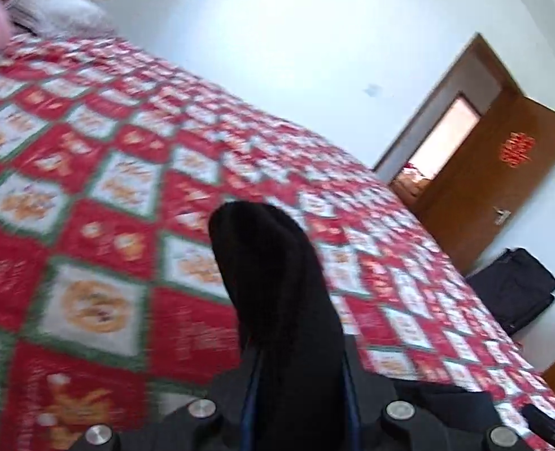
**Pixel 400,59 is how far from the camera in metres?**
2.31 m

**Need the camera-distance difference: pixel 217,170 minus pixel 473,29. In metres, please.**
-1.60 m

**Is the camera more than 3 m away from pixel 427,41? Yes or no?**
no

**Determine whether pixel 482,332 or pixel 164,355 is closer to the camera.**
pixel 164,355

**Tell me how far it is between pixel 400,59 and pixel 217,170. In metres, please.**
2.33 m

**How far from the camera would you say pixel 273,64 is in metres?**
2.21 m

